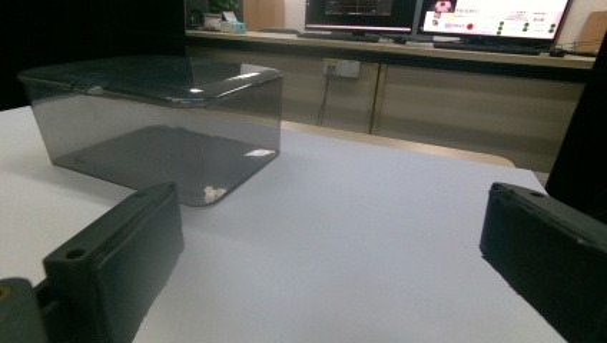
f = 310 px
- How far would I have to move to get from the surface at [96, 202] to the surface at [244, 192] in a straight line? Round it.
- 0.13 m
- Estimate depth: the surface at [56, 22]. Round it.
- 1.16 m
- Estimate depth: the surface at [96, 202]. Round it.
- 0.28 m
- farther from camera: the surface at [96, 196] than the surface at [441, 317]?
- yes
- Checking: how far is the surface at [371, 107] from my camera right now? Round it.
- 1.53 m
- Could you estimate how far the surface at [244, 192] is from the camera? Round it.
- 0.31 m
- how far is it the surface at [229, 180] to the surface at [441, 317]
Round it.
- 0.21 m
